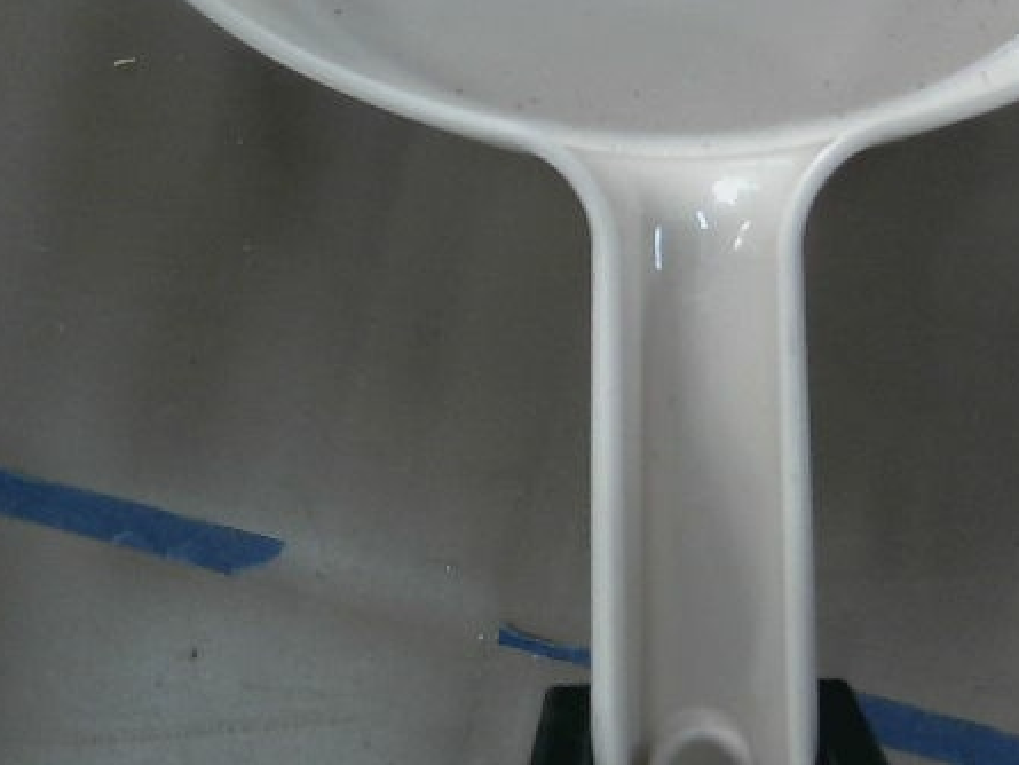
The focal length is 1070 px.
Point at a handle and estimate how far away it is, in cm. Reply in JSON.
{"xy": [704, 525], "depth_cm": 15.3}
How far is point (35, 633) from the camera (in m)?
0.25
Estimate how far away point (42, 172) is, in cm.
24.9
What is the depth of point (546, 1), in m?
0.23
